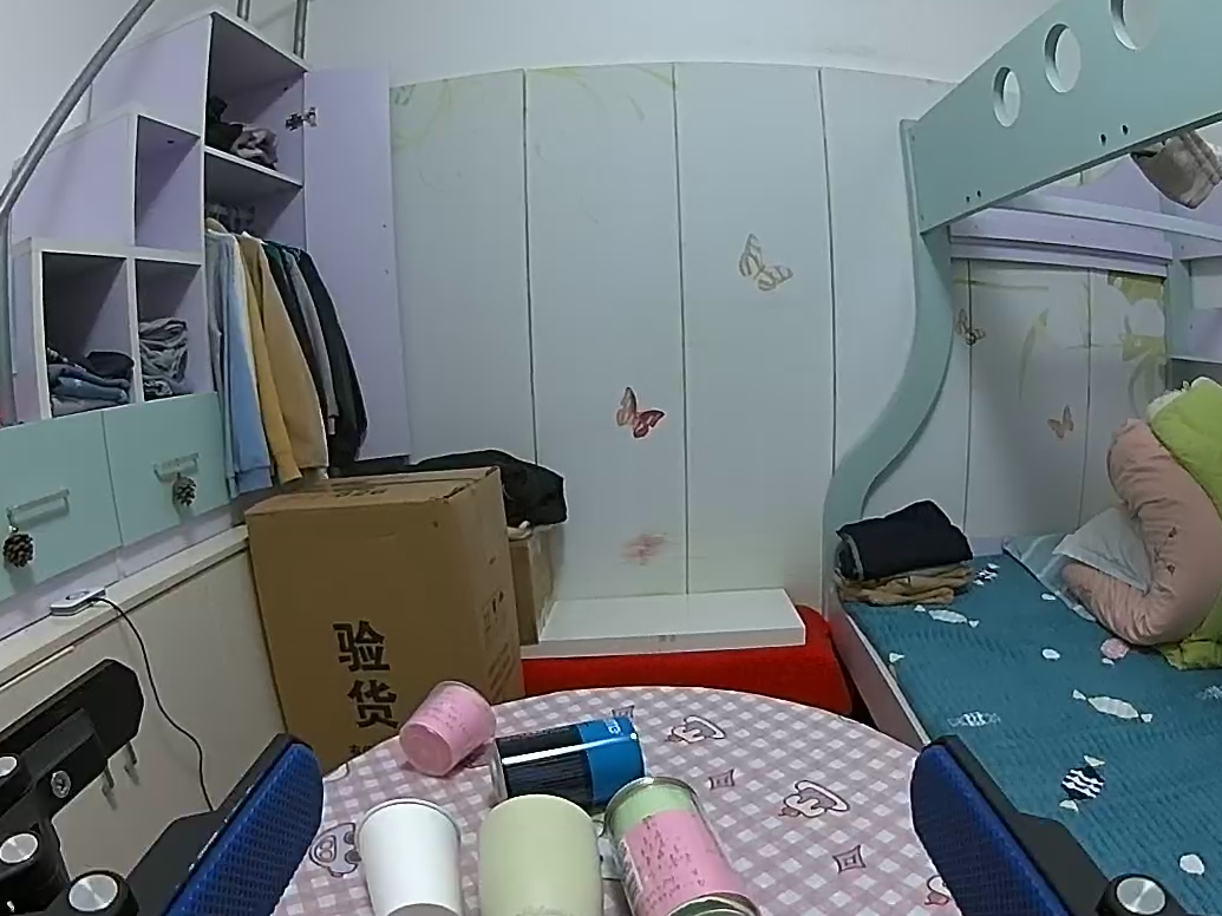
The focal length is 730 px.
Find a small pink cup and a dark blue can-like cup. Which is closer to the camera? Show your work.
Small pink cup: pixel (443, 727), depth ~ 60.4 cm
Dark blue can-like cup: pixel (567, 763), depth ~ 52.9 cm
Compare the depths: 52.9 < 60.4
Answer: dark blue can-like cup
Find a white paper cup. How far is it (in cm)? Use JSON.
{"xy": [411, 877], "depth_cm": 39.7}
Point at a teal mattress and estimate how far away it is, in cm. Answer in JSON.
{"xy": [1203, 772], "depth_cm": 82.3}
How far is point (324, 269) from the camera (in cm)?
175.5
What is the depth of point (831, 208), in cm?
174.4
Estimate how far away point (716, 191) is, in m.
1.753
